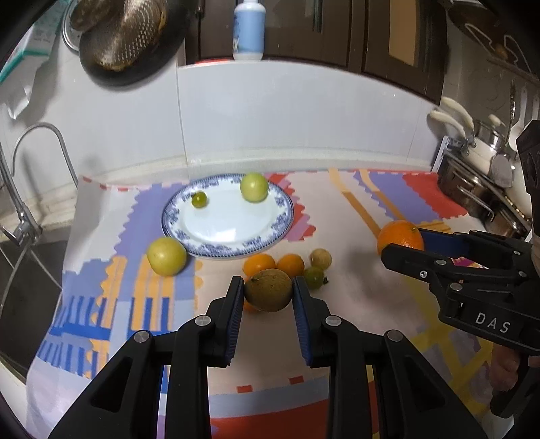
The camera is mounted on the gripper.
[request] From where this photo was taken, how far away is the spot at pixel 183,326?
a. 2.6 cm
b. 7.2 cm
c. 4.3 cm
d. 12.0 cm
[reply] b
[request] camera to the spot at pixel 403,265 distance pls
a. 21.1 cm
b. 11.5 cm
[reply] b
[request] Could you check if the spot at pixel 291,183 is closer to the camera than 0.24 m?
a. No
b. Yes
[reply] a
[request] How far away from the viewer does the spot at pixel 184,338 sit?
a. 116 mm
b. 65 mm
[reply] b
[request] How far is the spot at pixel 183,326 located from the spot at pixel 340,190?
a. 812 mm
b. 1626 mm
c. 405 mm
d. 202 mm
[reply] c
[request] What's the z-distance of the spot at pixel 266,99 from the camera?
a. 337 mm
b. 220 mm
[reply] a
